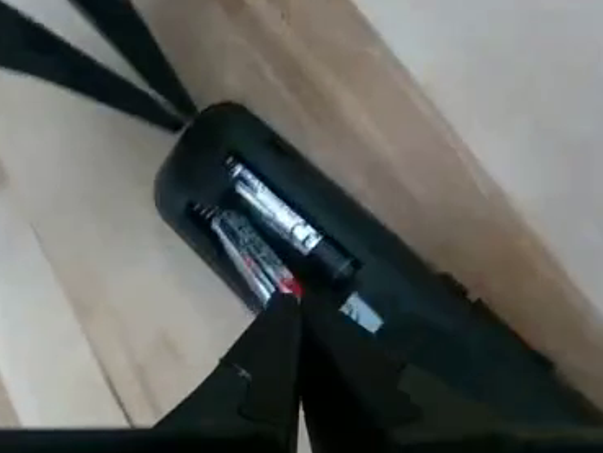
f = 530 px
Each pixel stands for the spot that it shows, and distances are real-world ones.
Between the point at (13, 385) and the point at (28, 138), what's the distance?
3.6 in
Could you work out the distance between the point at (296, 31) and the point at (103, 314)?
4.3 in
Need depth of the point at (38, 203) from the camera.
7.4 in
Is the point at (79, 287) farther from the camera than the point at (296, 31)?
yes
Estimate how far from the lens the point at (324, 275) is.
5.2 in
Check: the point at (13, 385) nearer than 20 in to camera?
yes
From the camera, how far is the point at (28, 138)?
7.5 in
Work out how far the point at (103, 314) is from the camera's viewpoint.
6.9 in
